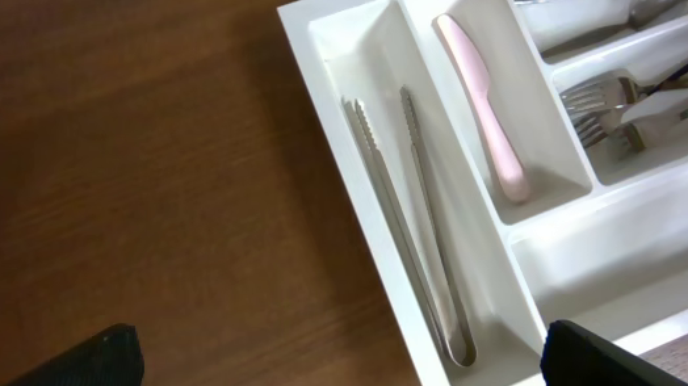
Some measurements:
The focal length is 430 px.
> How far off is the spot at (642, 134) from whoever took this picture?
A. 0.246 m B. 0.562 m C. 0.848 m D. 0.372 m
D
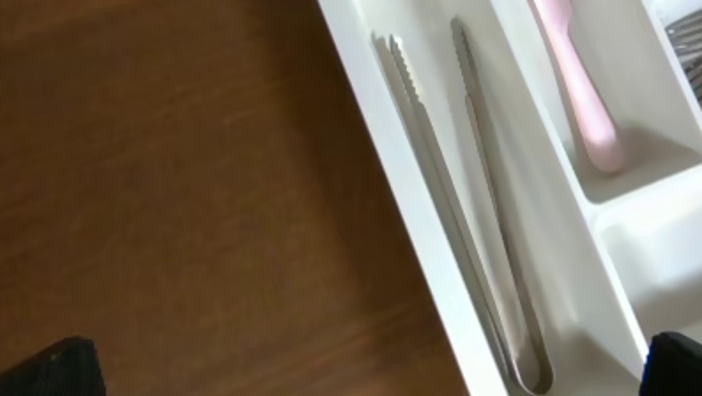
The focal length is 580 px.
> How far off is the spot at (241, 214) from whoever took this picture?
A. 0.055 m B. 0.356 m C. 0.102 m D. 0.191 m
B
